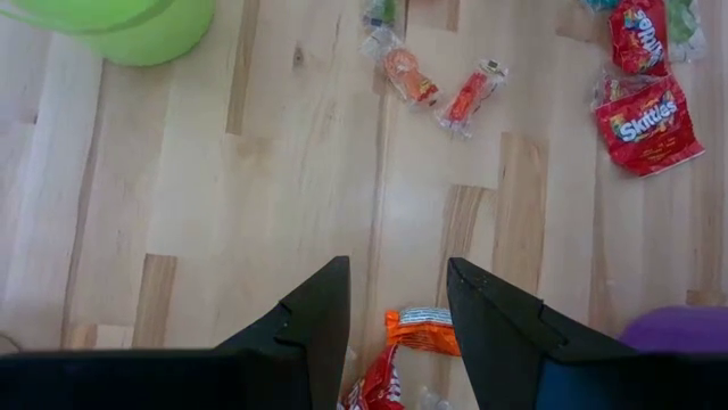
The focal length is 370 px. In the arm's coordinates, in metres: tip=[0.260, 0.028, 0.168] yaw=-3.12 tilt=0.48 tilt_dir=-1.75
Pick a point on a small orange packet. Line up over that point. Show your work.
Small orange packet: at (421, 330)
Where the gripper would land: (358, 261)
Error right in the picture ≈ 0.045 m
Error up in the picture ≈ -0.049 m
Picture right, in the arm's axes = (cos(yaw), sin(yaw)) = (cos(-3.12), sin(-3.12)) = (-1.000, -0.022)
Picture up, in the arm's axes = (-sin(yaw), cos(yaw)) = (0.022, -1.000)
Move = error right × picture right + error up × picture up = 0.045 × (-1.000, -0.022) + (-0.049) × (0.022, -1.000) = (-0.046, 0.048) m
New position = tip + move = (0.260, 0.028) + (-0.046, 0.048) = (0.214, 0.076) m
Distance to move = √((-0.046)² + 0.048²) = 0.066 m
Already lined up (within 0.02 m)? 0.066 ≥ 0.02, so no
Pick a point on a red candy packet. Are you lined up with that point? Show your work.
Red candy packet: at (643, 121)
Where the gripper would land: (358, 261)
Error right in the picture ≈ 0.239 m
Error up in the picture ≈ 0.115 m
Picture right, in the arm's axes = (cos(yaw), sin(yaw)) = (cos(-3.12), sin(-3.12)) = (-1.000, -0.022)
Picture up, in the arm's axes = (-sin(yaw), cos(yaw)) = (0.022, -1.000)
Move = error right × picture right + error up × picture up = 0.239 × (-1.000, -0.022) + 0.115 × (0.022, -1.000) = (-0.236, -0.120) m
New position = tip + move = (0.260, 0.028) + (-0.236, -0.120) = (0.024, -0.092) m
Distance to move = √((-0.236)² + (-0.120)²) = 0.265 m
Lined up (within 0.02 m)? 0.265 ≥ 0.02, so no
